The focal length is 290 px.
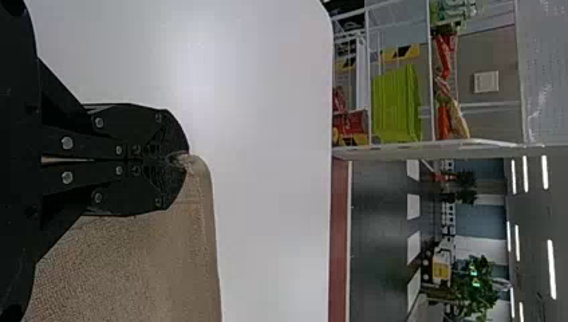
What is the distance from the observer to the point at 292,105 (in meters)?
0.447

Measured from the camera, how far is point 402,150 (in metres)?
2.264

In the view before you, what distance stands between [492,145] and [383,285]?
3.468 m

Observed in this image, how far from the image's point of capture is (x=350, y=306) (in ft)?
9.744

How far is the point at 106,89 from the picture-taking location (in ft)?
0.696

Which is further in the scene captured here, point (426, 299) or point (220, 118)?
point (426, 299)

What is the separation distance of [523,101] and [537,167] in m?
7.613

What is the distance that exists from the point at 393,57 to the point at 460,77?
0.448 meters

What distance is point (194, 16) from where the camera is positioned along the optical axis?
11.28 inches

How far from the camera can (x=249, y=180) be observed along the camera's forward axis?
35.2cm

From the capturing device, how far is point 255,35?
37.0 centimetres

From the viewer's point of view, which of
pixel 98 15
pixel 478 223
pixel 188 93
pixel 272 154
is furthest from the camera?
pixel 478 223

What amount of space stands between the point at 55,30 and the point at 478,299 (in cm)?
919.9

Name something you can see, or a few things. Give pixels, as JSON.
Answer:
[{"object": "towel", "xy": [134, 267]}]

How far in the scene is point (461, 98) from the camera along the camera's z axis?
1.808 metres

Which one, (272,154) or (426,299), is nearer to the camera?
(272,154)

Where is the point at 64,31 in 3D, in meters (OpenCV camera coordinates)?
(-0.146, -0.085, 0.191)

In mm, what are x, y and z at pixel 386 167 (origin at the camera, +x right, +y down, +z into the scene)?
(1608, 115, 4556)
